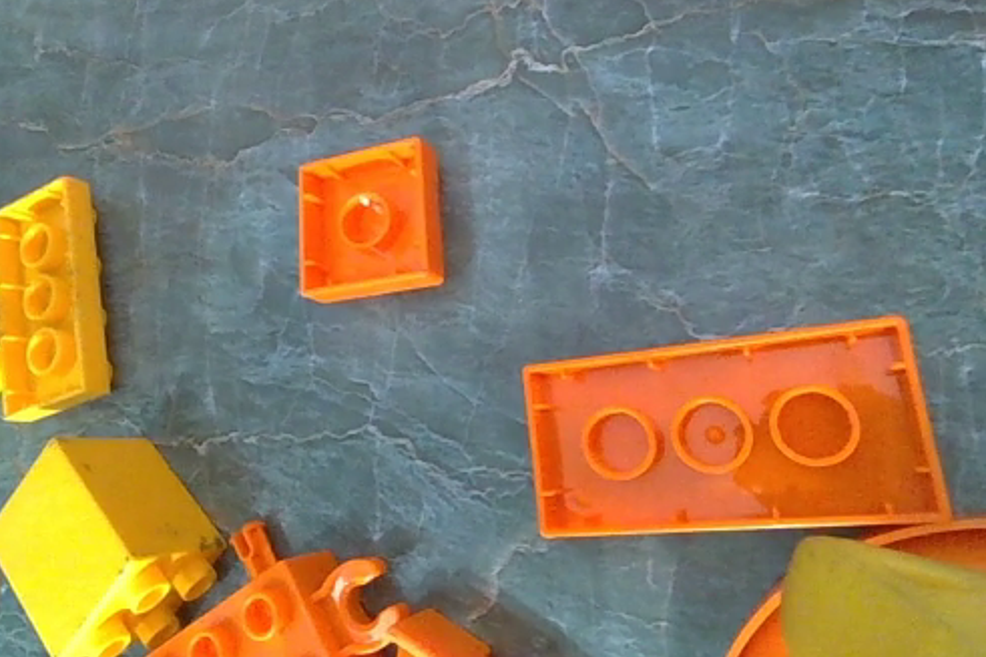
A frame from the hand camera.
From the camera, which is not to the left of the other, the yellow block seen at <111, 549> or the orange square seen at <370, 215>? -> The orange square.
Suppose the camera faces due south. Is the yellow block seen at <111, 549> on the east or west side of the orange square seen at <370, 215>? -> East.
Someone directly behind the camera, looking where it looks, wants to face the upturned orange plate seen at <731, 428>. Should they turn right or left? -> Right.
